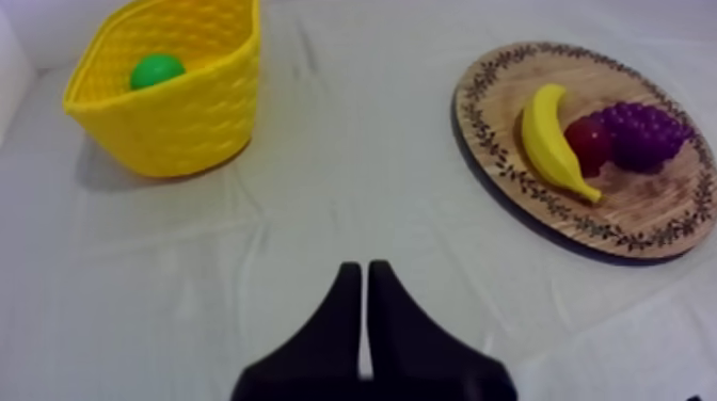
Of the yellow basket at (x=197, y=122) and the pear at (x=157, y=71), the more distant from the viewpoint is the pear.
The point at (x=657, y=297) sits 272 mm from the camera.
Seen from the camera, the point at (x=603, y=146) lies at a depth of 332 mm.
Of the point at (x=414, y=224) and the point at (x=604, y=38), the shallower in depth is the point at (x=414, y=224).
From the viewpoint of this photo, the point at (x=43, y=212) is 362 mm away.
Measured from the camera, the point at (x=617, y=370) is 241 mm away.
